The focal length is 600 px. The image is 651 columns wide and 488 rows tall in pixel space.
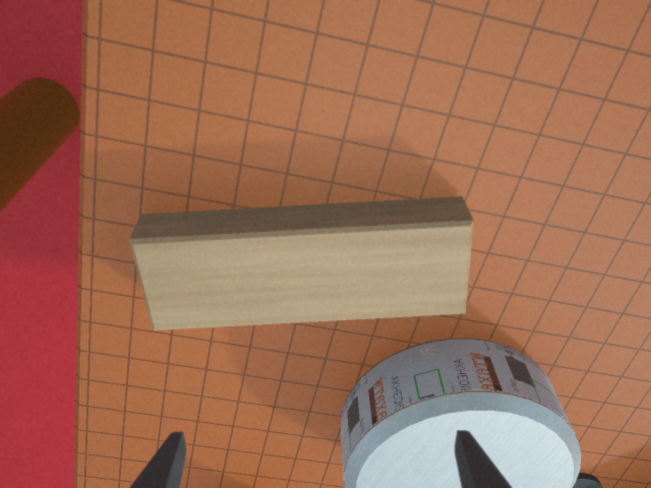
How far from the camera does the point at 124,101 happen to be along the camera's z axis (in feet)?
0.57

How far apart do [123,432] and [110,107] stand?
5.44 inches

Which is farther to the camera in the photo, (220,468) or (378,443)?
(220,468)

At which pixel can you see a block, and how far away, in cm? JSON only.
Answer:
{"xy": [304, 262], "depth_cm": 18.3}

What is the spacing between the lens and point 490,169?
0.618 feet

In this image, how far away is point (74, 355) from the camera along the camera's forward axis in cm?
107.0

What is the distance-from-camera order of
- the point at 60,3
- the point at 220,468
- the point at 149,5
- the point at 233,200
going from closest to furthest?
the point at 149,5
the point at 233,200
the point at 220,468
the point at 60,3

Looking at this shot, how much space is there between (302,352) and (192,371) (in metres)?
0.04

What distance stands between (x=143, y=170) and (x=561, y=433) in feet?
0.53

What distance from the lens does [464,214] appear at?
18.2 cm

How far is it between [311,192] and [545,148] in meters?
0.07

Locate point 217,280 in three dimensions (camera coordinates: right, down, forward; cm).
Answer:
(-3.3, 1.1, 18.6)

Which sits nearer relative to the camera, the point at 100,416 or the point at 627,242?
the point at 627,242

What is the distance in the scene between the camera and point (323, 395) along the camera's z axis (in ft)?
0.78

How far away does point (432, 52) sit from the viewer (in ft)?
0.56

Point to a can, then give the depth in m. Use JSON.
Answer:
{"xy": [449, 397], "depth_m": 0.196}

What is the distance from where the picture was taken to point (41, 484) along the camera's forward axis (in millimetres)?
1251

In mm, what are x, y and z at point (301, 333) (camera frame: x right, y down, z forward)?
(-9, 33, 221)

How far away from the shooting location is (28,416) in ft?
3.76
